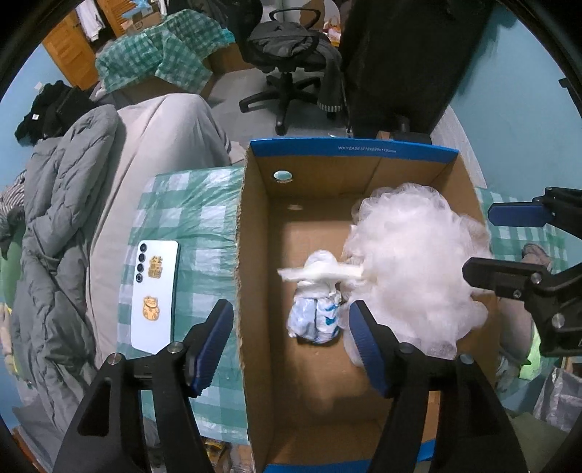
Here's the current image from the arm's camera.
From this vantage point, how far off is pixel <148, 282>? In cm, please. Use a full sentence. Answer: The range from the camera to pixel <148, 282> is 25.9 cm.
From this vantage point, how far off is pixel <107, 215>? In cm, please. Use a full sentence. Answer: The range from the camera to pixel <107, 215> is 58.0 cm.
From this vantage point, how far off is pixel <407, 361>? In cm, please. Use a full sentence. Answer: The range from the camera to pixel <407, 361> is 6.4 cm.
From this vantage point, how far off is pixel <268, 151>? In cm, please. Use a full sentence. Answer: The range from the camera to pixel <268, 151> is 19.6 cm.
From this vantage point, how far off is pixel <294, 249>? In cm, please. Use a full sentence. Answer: The range from the camera to pixel <294, 249> is 26.8 cm.
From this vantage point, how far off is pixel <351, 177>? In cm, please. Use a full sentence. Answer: The range from the camera to pixel <351, 177> is 23.9 cm.
